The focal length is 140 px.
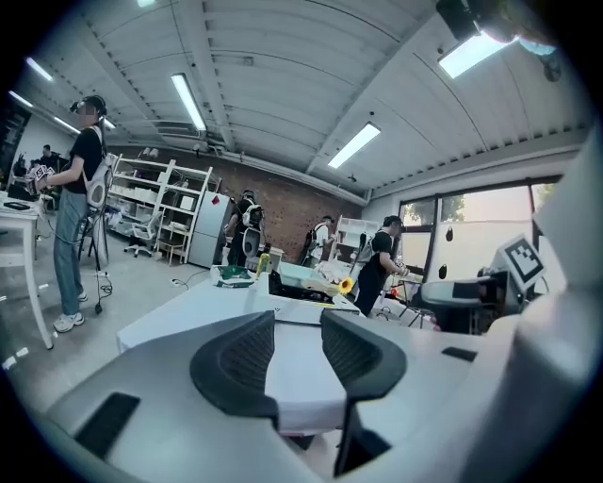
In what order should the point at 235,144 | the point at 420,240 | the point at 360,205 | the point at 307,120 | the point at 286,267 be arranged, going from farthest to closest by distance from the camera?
1. the point at 360,205
2. the point at 235,144
3. the point at 420,240
4. the point at 307,120
5. the point at 286,267

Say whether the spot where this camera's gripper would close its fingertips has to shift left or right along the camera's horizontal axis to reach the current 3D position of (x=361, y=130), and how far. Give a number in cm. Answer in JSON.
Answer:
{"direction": "right", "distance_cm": 76.3}

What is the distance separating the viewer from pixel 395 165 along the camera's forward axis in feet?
7.59

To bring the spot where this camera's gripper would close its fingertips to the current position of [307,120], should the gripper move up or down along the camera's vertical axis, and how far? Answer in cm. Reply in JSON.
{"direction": "up", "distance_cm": 203.9}

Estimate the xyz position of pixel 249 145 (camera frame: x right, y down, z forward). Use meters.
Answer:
(-1.258, -2.336, 2.961)

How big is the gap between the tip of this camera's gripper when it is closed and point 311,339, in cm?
31.7

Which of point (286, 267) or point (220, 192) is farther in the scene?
point (220, 192)

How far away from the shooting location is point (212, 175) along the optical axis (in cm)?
263.9

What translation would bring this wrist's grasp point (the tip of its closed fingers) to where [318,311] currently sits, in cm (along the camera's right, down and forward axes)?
(4.6, 15.7, 29.1)

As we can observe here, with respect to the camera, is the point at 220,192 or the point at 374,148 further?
the point at 220,192

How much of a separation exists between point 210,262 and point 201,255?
0.25 metres

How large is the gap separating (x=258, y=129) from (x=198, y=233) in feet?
7.89

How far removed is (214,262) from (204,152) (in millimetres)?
2762

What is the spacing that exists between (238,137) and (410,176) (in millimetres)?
3860

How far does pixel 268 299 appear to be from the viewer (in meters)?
0.37

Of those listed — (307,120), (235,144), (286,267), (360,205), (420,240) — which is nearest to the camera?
(286,267)

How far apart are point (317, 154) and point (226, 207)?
2.06 meters

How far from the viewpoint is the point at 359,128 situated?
1.78m

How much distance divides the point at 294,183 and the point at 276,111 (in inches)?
72.17

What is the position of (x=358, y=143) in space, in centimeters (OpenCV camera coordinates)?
(82.2, -140.8, 172.5)

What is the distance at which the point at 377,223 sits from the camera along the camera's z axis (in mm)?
3028

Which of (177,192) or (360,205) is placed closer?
(177,192)

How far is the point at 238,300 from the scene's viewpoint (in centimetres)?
45.3

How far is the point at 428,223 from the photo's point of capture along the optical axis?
225.3cm

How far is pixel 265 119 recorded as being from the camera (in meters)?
2.04

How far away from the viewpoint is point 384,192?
10.326 ft

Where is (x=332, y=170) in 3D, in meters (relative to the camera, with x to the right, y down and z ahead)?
(0.770, -1.784, 3.280)
